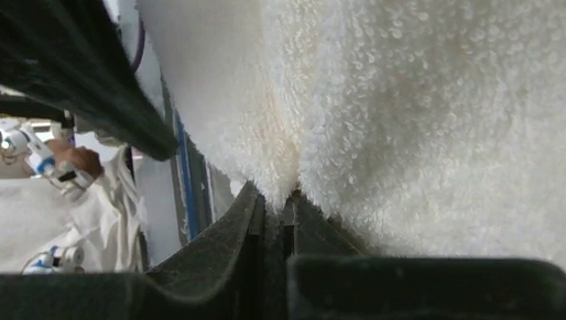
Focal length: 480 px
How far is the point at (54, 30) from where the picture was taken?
15.1 cm or so.

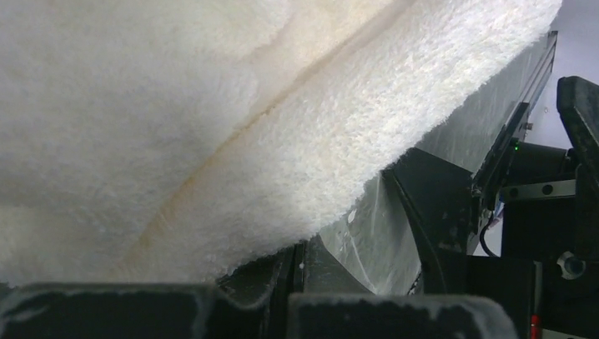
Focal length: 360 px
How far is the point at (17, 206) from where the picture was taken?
7.6 cm or so.

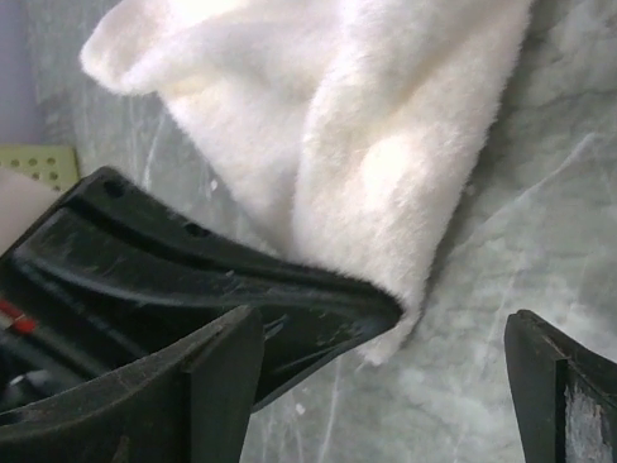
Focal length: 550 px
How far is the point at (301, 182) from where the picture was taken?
19.1 cm or so.

